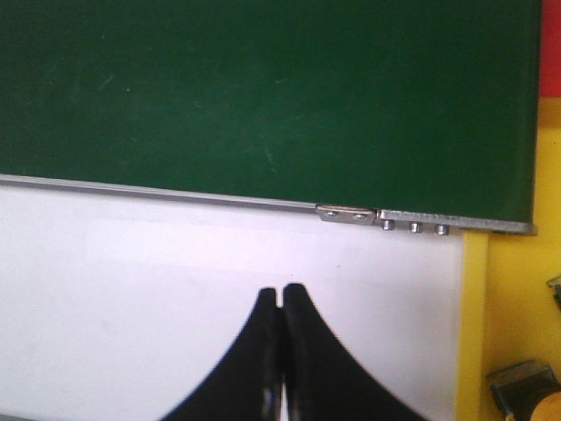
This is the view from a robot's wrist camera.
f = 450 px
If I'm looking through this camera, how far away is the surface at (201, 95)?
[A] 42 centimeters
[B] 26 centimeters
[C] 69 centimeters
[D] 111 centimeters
B
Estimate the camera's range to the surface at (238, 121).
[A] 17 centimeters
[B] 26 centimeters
B
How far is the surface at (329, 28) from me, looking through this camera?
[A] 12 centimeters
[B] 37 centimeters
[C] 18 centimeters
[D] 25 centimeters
D
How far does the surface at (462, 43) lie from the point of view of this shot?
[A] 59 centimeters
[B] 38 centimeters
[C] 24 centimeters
C
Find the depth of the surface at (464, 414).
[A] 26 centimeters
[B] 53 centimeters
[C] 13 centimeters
A
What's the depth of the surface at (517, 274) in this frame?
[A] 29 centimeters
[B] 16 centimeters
A
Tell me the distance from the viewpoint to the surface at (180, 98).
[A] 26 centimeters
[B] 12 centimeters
A
